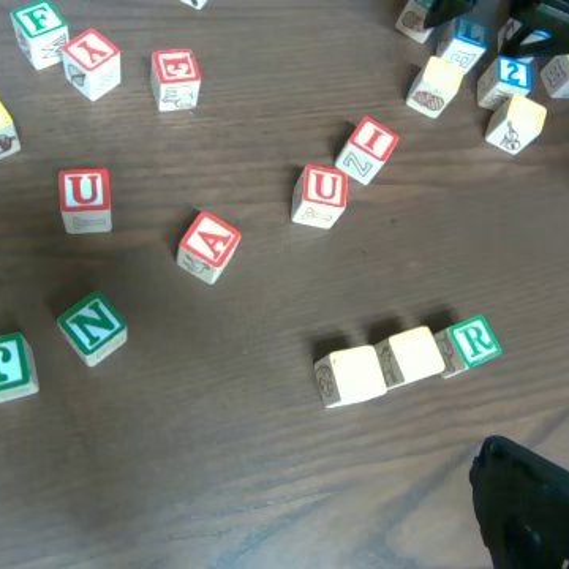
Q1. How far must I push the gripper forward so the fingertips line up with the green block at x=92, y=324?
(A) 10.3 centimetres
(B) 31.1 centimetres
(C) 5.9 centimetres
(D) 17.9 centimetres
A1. D

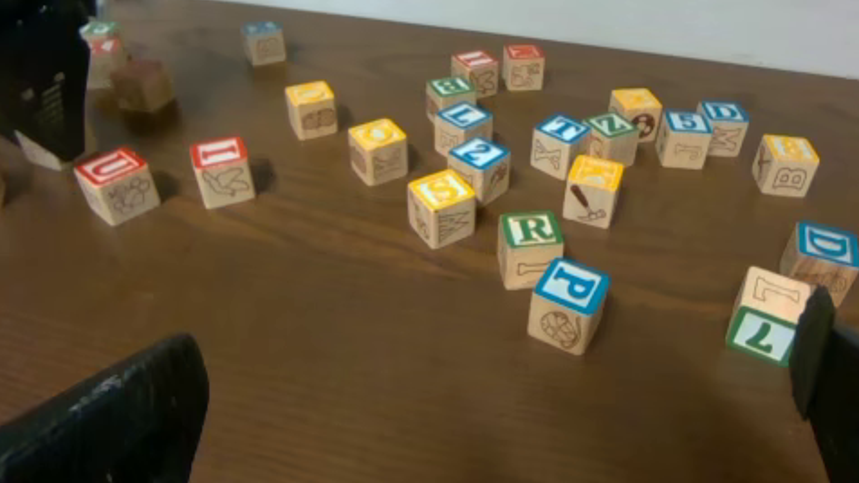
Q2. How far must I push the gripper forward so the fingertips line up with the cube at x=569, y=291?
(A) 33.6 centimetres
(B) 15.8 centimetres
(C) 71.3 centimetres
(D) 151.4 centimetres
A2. B

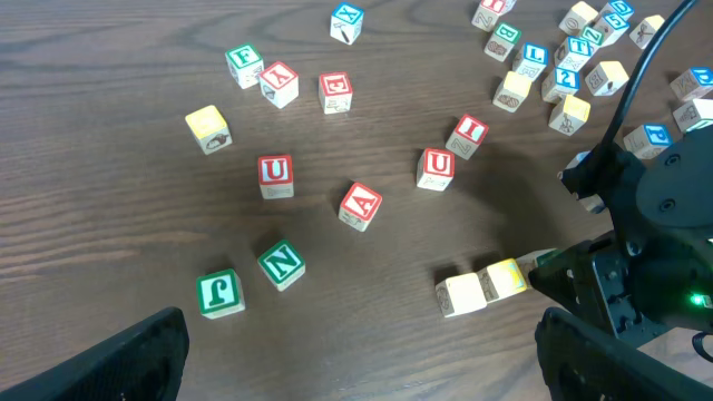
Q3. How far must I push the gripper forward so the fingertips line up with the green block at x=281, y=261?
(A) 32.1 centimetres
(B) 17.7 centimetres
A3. B

